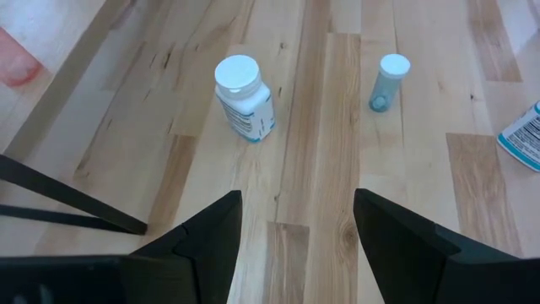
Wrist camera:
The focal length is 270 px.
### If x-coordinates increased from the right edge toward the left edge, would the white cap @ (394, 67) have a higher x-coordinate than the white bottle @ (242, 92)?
no

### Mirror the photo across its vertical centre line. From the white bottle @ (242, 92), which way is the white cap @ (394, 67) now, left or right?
left

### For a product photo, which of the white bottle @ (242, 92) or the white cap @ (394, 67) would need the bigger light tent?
the white bottle

